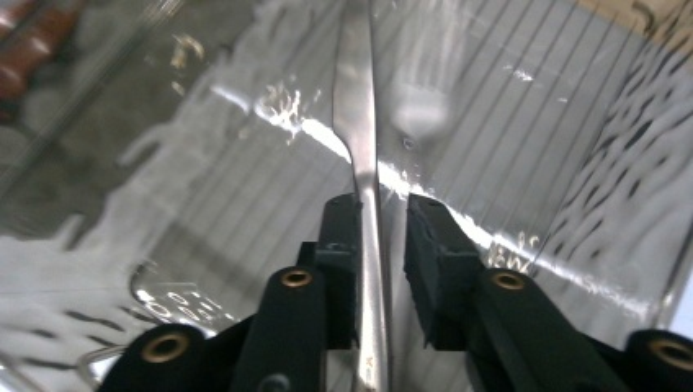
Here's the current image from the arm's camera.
The depth of point x=396, y=20 is 184 millimetres.
The 3D distance between point x=396, y=20 and point x=71, y=131 comes to 171 millimetres.
The distance between the camera and point x=162, y=93 comes out to 173 millimetres.
Relative to the camera, point x=76, y=343 sits at a depth of 153 millimetres.
Between point x=71, y=131 and point x=651, y=95, the nearer to the camera turns out to be point x=651, y=95.
From the look of it, point x=581, y=177 is 159 millimetres from the camera.
Point x=211, y=84 appears at a camera distance of 174 millimetres.
The actual distance between point x=581, y=177 and point x=211, y=84 is close to 179 millimetres.
